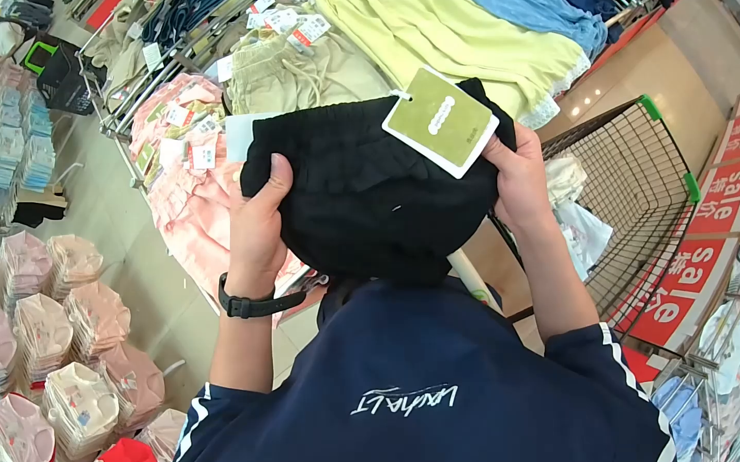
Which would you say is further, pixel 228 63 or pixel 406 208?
pixel 228 63

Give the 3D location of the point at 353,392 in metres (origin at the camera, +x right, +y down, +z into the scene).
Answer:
(-0.014, 0.139, 0.248)

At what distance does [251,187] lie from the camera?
0.264 meters

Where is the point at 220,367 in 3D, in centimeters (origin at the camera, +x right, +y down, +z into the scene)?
(-17.5, 15.5, 31.4)

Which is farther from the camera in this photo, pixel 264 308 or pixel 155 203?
pixel 155 203

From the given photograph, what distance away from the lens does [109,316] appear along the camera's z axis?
118.7 centimetres

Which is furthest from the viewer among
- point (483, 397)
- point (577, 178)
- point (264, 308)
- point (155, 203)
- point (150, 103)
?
point (577, 178)

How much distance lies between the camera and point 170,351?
5.190ft

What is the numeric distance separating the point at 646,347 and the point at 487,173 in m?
1.892

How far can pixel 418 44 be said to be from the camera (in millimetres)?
627

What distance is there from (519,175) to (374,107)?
129mm

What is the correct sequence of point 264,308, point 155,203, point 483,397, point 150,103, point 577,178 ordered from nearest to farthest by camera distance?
1. point 483,397
2. point 264,308
3. point 155,203
4. point 150,103
5. point 577,178

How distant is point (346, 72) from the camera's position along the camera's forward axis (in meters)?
0.636

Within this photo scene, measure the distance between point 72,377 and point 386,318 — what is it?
1294 mm

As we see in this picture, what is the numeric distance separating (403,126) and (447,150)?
39 mm

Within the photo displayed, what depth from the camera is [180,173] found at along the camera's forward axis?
0.569m

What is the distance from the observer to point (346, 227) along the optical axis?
0.926ft

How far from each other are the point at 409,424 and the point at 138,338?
2.283m

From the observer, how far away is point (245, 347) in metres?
0.313

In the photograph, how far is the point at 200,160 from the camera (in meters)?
0.566

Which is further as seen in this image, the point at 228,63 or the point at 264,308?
the point at 228,63

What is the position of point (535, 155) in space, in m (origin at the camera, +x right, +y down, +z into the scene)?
(0.147, -0.072, 0.251)

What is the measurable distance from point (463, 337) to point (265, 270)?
228 millimetres
